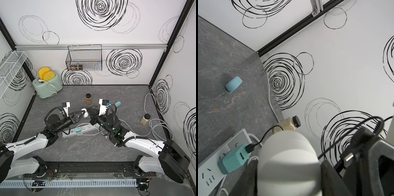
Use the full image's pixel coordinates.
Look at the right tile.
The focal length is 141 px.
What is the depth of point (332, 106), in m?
0.71
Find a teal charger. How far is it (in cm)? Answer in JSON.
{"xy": [233, 161], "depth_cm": 25.2}
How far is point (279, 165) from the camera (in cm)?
8.0
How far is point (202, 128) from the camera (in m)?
0.30
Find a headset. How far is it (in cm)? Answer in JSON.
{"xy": [288, 164], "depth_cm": 8.1}
